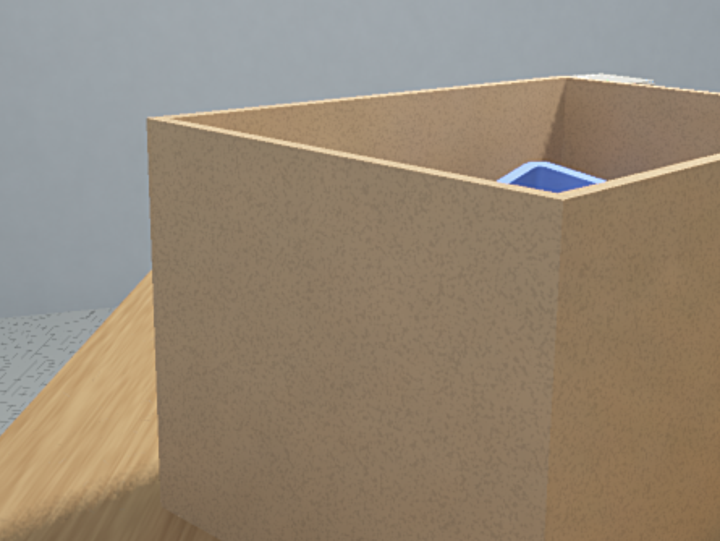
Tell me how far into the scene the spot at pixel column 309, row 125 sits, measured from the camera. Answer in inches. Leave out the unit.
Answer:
24.8
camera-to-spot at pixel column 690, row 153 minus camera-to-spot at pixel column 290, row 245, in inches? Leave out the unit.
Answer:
9.7
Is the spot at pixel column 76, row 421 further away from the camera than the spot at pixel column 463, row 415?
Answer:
yes
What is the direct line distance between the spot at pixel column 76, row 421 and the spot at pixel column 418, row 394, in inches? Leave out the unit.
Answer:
13.8
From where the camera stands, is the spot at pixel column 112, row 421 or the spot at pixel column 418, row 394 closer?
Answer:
spot at pixel column 418, row 394
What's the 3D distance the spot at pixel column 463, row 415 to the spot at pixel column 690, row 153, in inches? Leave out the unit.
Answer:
15.3
